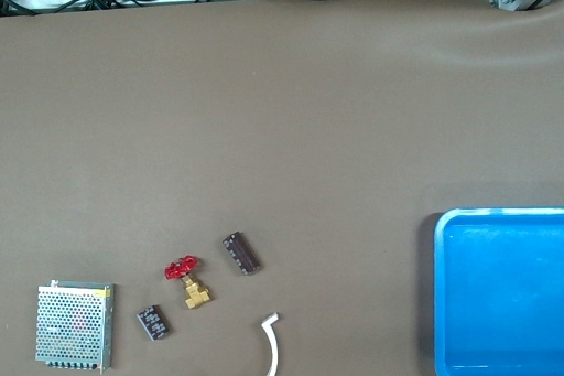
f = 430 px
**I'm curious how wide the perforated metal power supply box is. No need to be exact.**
11 cm

